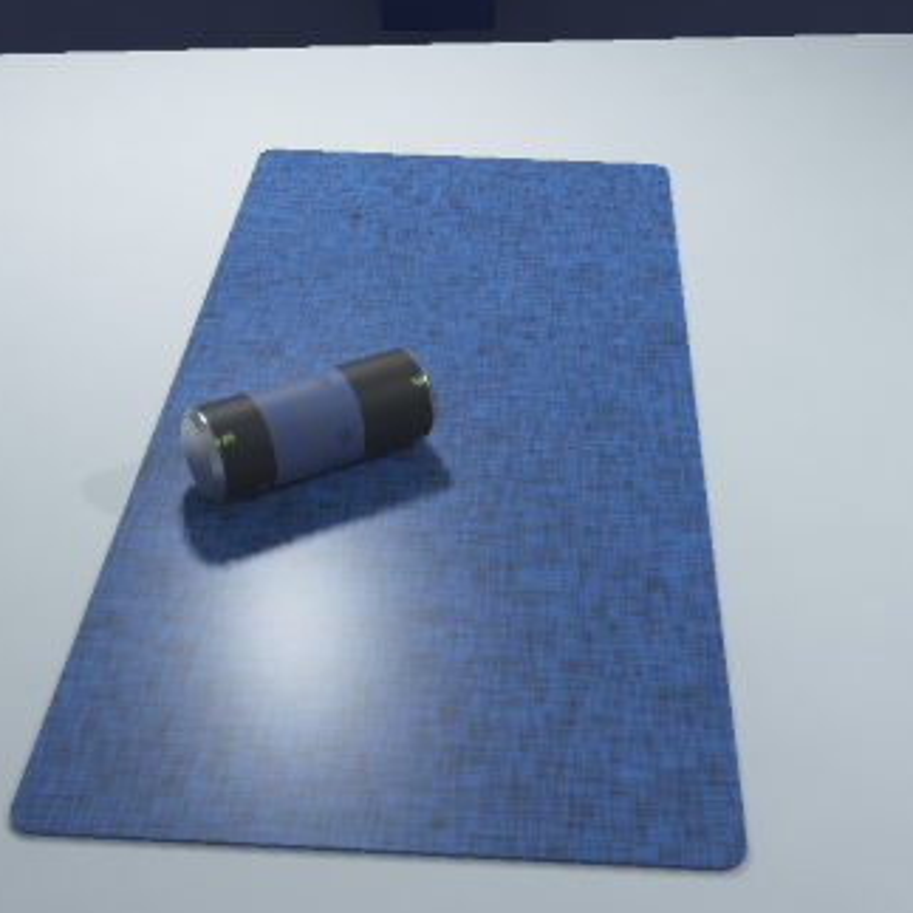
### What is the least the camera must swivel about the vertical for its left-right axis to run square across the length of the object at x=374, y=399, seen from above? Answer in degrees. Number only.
59

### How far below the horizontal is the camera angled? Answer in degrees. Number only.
36

